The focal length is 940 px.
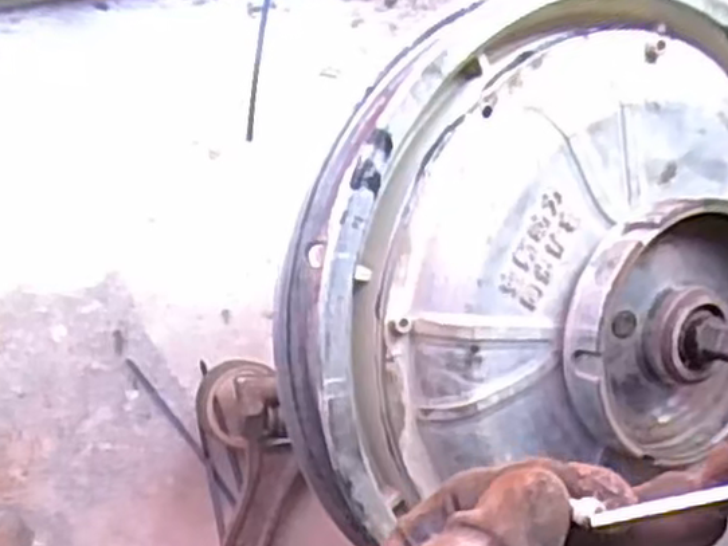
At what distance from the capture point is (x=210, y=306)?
1.700 feet

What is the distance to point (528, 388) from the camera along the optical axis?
0.348 metres

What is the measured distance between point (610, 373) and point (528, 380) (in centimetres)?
3.3

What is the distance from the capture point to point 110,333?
52.0 centimetres

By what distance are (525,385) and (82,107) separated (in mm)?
317

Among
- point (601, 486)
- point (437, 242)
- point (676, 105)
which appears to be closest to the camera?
point (601, 486)

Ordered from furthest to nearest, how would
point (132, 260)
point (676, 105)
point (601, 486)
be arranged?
point (132, 260)
point (676, 105)
point (601, 486)

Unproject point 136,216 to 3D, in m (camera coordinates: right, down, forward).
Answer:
(-0.127, -0.030, 0.525)

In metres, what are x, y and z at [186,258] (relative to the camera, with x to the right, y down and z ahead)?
(-0.099, -0.007, 0.521)

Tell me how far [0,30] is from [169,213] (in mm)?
142

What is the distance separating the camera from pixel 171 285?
52.1 cm

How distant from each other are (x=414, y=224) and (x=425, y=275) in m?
0.018

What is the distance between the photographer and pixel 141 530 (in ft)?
1.663

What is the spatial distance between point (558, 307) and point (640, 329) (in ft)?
0.105

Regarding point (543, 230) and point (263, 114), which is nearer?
point (543, 230)

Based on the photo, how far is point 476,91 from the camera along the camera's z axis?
34.9 cm

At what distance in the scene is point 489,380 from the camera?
13.29 inches

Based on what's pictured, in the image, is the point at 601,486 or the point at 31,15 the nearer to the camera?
the point at 601,486

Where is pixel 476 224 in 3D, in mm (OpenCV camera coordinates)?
(38, -15, 332)

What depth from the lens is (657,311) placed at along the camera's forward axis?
35.4 cm

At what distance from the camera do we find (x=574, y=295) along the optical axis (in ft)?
1.138

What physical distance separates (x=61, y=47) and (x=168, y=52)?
6.1 centimetres

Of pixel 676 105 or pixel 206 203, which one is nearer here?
pixel 676 105
